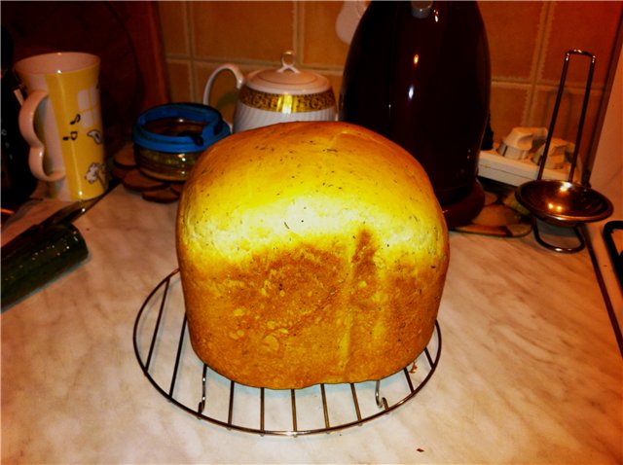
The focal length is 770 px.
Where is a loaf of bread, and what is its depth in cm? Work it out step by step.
Pixel: (309, 256)
Edge pixels: (176, 234), (445, 277)
Span in the image = √((445 - 176)² + (277 - 234)²) = 272 px
Real span ≈ 20.4 cm
Depth = focal length · real span / span in the image = 770 · 20.4 / 272 = 57.7 cm
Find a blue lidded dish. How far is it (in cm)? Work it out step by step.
Pixel: (175, 138)
Edge pixels: (136, 160), (220, 114)
Span in the image = √((220 - 136)² + (160 - 114)²) = 96 px
Real span ≈ 10.5 cm
Depth = focal length · real span / span in the image = 770 · 10.5 / 96 = 84.2 cm
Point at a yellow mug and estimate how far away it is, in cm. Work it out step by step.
Pixel: (64, 124)
Edge pixels: (53, 53), (76, 199)
Span in the image = √((76 - 53)² + (199 - 53)²) = 148 px
Real span ≈ 15.5 cm
Depth = focal length · real span / span in the image = 770 · 15.5 / 148 = 80.6 cm
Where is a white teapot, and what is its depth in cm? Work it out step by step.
Pixel: (277, 95)
Edge pixels: (203, 93), (334, 96)
Span in the image = √((334 - 203)² + (96 - 93)²) = 131 px
Real span ≈ 13.4 cm
Depth = focal length · real span / span in the image = 770 · 13.4 / 131 = 78.8 cm
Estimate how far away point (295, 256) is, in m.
0.57
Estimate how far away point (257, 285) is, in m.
0.58
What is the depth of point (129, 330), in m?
0.68
